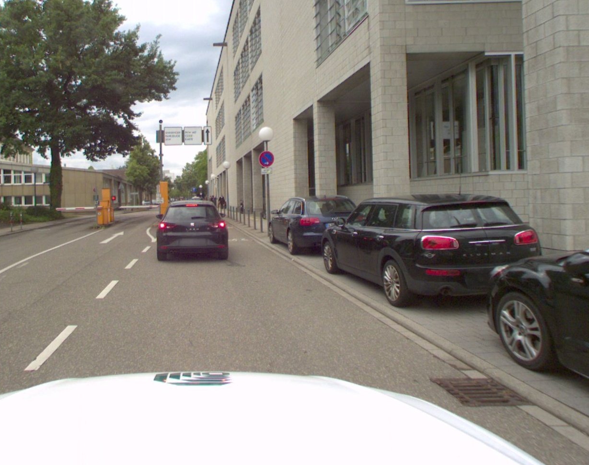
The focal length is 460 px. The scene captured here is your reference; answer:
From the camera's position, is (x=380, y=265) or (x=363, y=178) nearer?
(x=380, y=265)

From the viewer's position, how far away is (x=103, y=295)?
272 inches

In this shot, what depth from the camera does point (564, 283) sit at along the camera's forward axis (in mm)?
4125

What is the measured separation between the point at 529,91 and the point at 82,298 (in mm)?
7114

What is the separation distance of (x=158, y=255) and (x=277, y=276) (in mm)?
4296

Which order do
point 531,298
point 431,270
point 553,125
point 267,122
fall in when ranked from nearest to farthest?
1. point 531,298
2. point 431,270
3. point 553,125
4. point 267,122

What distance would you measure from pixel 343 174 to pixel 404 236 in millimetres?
17136

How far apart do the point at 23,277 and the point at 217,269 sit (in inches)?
156

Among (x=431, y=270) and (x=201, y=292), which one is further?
(x=201, y=292)

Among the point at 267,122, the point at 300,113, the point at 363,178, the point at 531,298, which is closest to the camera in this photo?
the point at 531,298

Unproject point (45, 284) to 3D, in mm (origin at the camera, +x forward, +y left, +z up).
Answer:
(7738, 4509, -961)

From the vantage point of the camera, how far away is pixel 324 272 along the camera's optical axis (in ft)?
31.2

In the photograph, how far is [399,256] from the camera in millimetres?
6527

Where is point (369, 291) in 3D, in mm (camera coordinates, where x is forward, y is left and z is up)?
(7741, -1052, -885)

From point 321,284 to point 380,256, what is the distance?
1706mm

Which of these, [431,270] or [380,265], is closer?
[431,270]

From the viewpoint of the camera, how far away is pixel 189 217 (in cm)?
1022

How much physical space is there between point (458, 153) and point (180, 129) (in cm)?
1574

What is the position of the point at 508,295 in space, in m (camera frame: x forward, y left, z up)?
(4.76, -1.81, -0.53)

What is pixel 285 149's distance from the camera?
22.6 meters

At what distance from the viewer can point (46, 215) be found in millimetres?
31590

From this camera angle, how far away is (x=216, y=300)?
6.90 m

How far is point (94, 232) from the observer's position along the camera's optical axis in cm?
1987
